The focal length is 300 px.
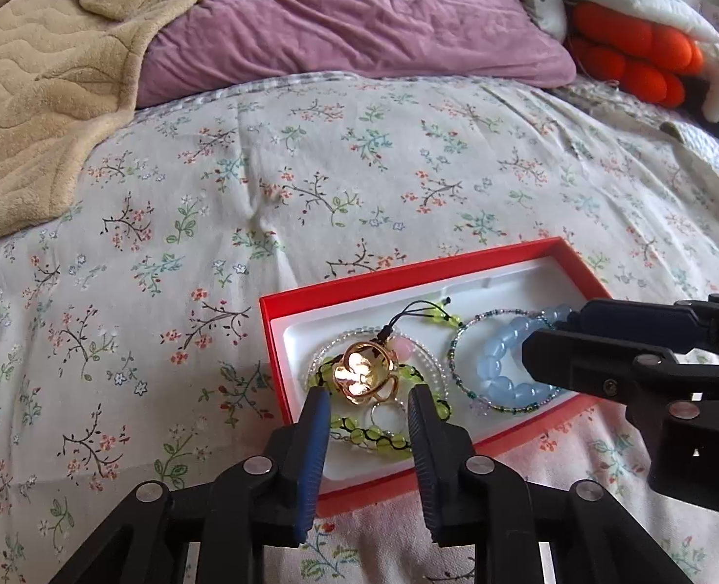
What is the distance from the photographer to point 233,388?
0.18 metres

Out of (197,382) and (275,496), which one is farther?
(197,382)

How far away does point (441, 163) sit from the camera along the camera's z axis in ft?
1.05

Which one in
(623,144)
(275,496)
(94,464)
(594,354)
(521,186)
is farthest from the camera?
(623,144)

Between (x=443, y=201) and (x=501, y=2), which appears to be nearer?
(x=443, y=201)

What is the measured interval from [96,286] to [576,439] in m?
0.35

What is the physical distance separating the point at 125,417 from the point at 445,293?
19.5 centimetres

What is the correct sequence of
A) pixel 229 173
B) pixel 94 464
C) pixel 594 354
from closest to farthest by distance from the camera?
pixel 594 354
pixel 94 464
pixel 229 173

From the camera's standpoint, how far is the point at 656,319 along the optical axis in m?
0.11

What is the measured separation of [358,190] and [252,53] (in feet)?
1.13

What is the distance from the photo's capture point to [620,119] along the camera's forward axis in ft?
1.42

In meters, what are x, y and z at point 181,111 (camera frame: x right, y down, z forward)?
(-0.221, -0.222, 0.363)

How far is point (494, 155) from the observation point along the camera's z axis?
1.094ft

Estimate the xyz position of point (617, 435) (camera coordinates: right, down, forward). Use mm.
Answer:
(153, 86, 162)

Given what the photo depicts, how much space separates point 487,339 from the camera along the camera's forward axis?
16.9 cm

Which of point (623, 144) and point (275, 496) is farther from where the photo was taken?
point (623, 144)

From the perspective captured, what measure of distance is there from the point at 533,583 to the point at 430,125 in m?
0.37

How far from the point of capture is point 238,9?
1.317 feet

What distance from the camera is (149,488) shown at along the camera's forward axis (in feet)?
0.20

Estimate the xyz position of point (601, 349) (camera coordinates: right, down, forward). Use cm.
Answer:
(7.3, 1.7, 9.0)

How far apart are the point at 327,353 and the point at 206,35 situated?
527mm

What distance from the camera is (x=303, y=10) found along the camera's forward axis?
1.418 ft

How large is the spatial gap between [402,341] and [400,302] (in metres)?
0.02
